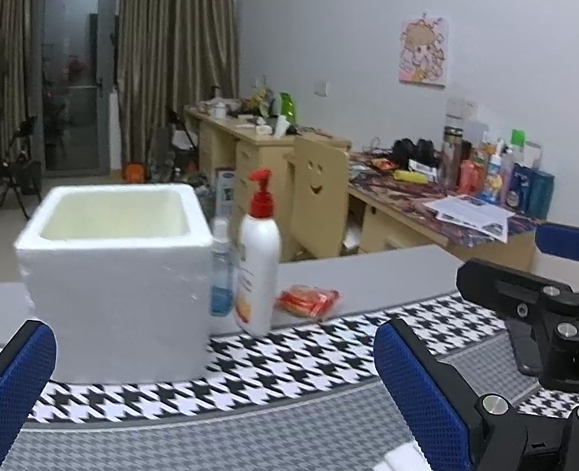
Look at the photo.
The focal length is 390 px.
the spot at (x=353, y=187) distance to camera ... 1185 mm
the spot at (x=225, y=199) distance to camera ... 2734 mm
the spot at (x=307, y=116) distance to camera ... 2549 mm
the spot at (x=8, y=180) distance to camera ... 2437 mm
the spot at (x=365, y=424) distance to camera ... 347 mm
